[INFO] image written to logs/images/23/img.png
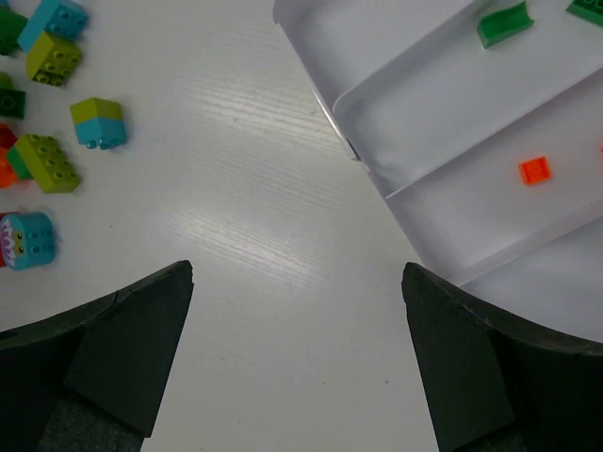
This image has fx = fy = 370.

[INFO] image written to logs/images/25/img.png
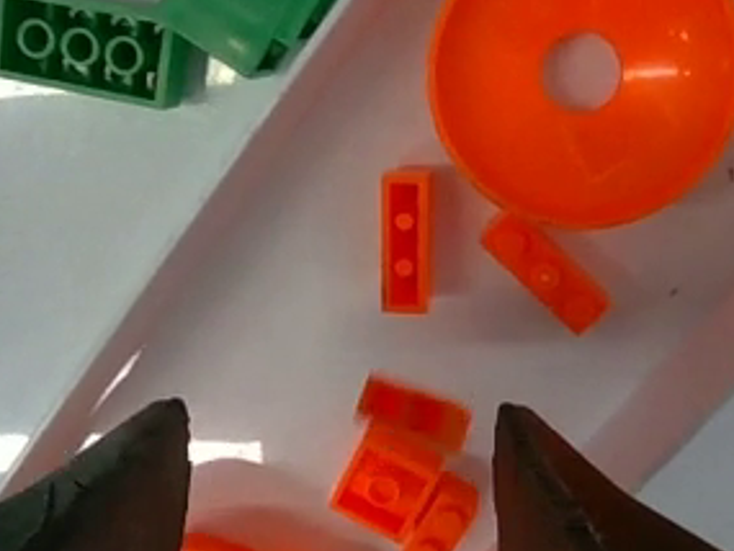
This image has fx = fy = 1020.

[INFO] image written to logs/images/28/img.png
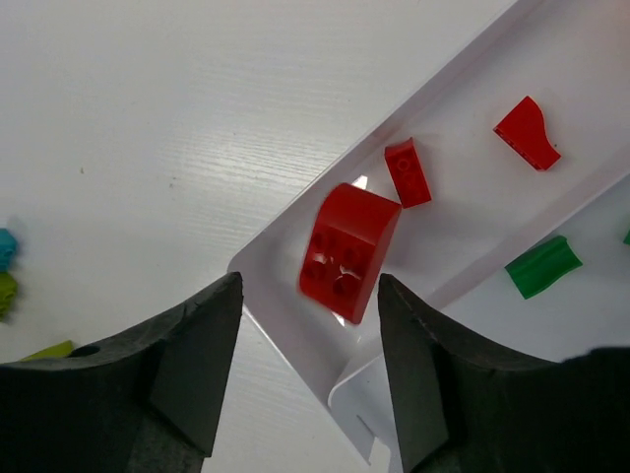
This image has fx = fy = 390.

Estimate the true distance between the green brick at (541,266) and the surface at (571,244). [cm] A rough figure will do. 2 cm.
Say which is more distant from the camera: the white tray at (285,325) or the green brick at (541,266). The white tray.
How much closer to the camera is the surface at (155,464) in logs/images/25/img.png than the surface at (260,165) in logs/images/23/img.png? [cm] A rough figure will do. 21 cm.
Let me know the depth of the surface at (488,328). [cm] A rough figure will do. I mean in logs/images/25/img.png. 18 cm.
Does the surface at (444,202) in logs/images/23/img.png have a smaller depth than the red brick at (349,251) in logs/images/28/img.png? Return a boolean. False
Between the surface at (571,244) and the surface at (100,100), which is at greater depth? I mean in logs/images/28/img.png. The surface at (100,100).
